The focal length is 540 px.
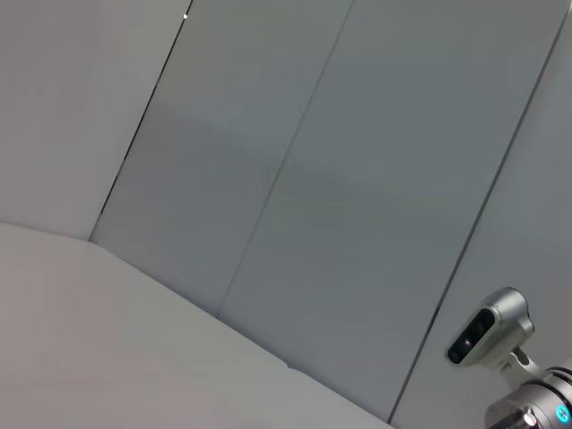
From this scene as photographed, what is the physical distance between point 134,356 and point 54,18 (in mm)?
661

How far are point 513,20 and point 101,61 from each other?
2.510 feet

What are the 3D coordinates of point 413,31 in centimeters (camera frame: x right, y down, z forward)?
(23.5, -33.0, 96.9)

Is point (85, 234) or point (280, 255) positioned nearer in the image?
point (280, 255)

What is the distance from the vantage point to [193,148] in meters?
1.156

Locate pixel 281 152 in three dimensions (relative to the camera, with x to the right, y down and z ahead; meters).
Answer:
(0.002, -0.128, 1.056)

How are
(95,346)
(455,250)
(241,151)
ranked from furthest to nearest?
1. (241,151)
2. (455,250)
3. (95,346)

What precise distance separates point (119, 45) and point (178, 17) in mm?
162

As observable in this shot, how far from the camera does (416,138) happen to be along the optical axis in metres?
0.932

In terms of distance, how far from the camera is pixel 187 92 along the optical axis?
118.7 centimetres

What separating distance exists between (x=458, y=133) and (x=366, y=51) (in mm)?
239

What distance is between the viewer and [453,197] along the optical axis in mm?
886

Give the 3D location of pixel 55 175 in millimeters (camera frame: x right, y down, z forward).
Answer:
(-456, -87, 1116)

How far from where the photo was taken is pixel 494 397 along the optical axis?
31.80 inches

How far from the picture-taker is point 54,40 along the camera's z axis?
1012mm

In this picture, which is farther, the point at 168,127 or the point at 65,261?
the point at 168,127

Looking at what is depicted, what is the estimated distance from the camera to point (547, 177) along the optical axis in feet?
2.719

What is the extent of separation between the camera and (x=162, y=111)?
1210mm

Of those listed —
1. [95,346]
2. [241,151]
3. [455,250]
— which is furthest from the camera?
[241,151]

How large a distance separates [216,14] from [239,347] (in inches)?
27.88

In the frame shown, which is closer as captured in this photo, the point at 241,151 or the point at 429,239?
the point at 429,239

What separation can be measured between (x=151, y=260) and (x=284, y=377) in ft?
1.424

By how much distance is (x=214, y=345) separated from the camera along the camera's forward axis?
2.881ft
